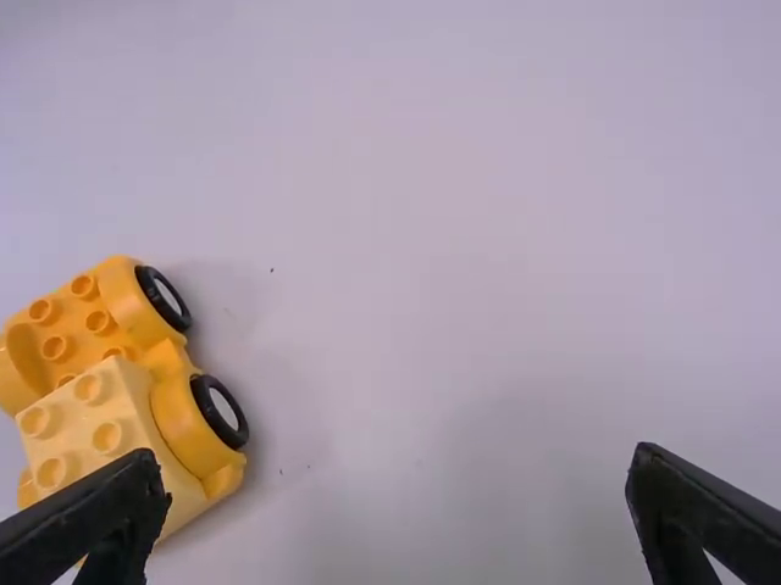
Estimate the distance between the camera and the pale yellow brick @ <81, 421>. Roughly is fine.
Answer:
Around 5 in.
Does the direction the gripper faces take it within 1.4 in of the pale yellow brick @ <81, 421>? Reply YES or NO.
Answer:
NO
